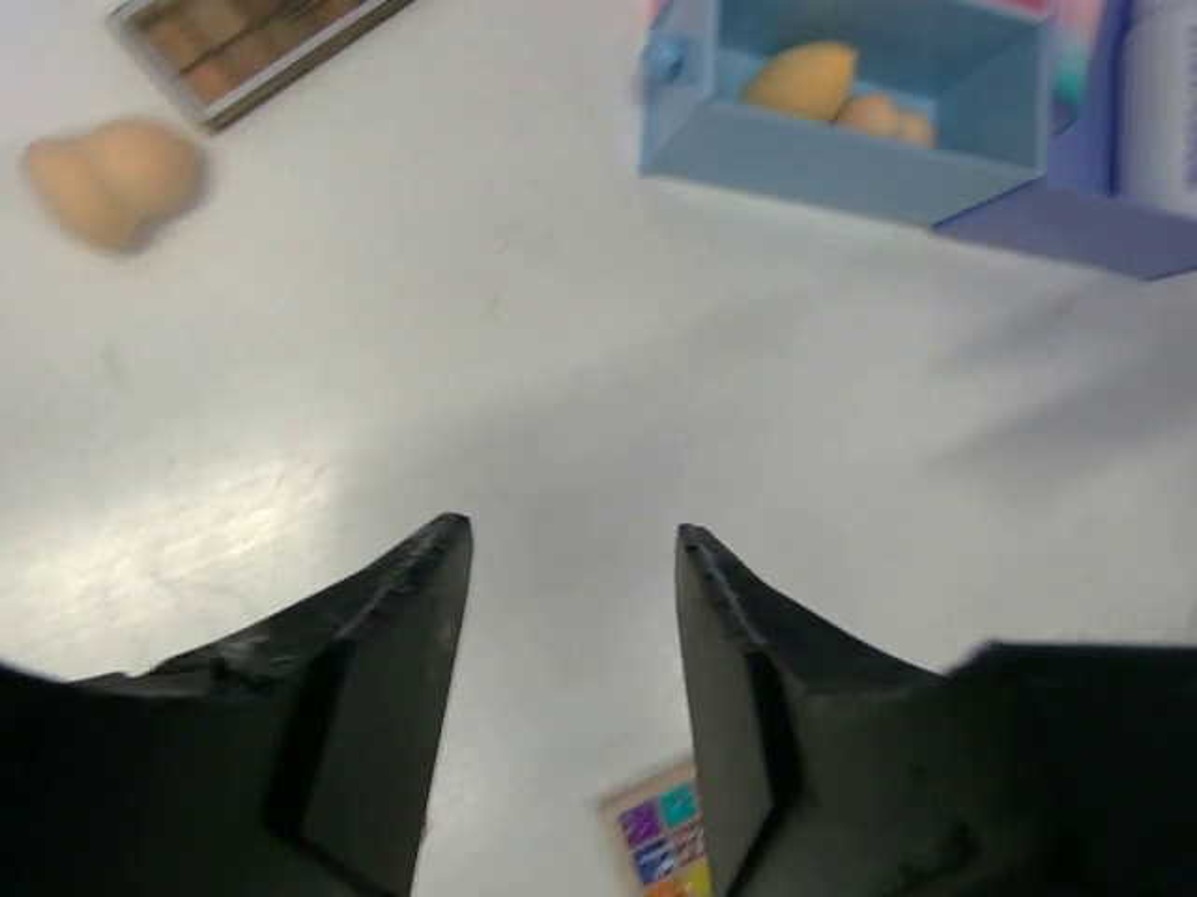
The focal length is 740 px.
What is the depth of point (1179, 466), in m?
0.440
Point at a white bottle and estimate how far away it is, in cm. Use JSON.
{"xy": [1156, 126], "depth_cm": 39.8}
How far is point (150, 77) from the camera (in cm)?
28.9
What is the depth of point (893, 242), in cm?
38.7
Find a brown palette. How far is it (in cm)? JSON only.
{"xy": [221, 55], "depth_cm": 29.1}
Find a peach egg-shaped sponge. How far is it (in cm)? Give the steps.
Pixel: (805, 83)
Edges: (764, 66), (849, 87)
Apparent size = sqrt((849 - 764)^2 + (87 - 66)^2) = 88 px
Actual size ≈ 4.0 cm
Depth = focal length * actual size / apparent size = 740 * 4.0 / 88 = 33.6 cm
